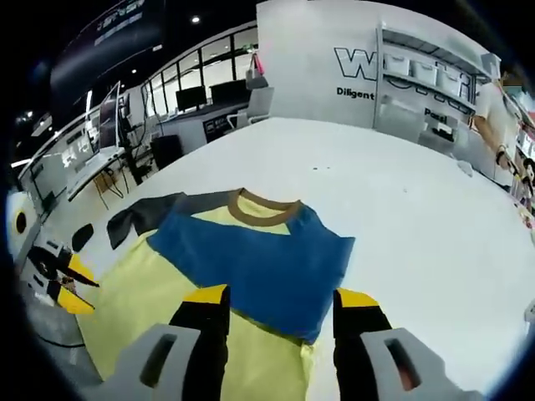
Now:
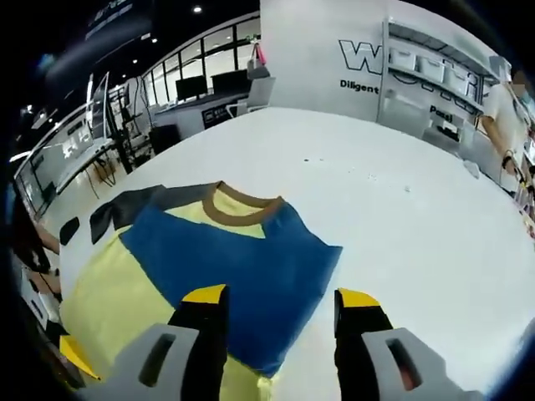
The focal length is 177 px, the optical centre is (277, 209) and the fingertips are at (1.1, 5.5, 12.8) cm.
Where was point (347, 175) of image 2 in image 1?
[352, 181]
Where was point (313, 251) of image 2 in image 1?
[331, 242]
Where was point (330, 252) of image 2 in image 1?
[346, 243]
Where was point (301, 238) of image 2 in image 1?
[320, 233]
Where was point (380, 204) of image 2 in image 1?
[384, 204]
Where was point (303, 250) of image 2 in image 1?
[323, 242]
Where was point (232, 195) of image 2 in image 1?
[255, 200]
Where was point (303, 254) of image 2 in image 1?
[324, 245]
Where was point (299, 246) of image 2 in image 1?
[319, 240]
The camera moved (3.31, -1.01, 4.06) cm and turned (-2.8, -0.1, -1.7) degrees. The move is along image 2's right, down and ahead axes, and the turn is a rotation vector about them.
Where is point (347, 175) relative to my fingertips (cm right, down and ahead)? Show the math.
In image 1: (352, 181)
Lens distortion: small
Corrected for the turn = (352, 181) rotated by (2.8, 0.1, 1.7) degrees = (354, 174)
Shift in x = 354 - 347 = 7 px, too small to triangulate
Estimated depth ≈ 32.6 cm
Right of the camera ≈ 13.7 cm
Down from the camera ≈ -6.6 cm
Offset = (right, down, depth) - fingertips = (13.7, -6.6, 32.6) - (1.1, 5.5, 12.8) = (12.6, -12.1, 19.8) cm
Is that point where the fingertips would close? no
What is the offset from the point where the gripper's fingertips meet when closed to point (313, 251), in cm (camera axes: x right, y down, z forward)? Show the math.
In image 1: (331, 242)
Lens distortion: too large to triangulate
Estimated depth ≈ 19.3 cm
Right of the camera = (x - centre x) * depth / focal length = (313 - 277) * 19.3 / 177 = 3.9 cm
Down from the camera = (y - centre y) * depth / focal length = (251 - 209) * 19.3 / 177 = 4.6 cm
Offset = (right, down, depth) - fingertips = (3.9, 4.6, 19.3) - (1.1, 5.5, 12.8) = (2.8, -0.9, 6.5) cm
Is that point where the fingertips would close? no
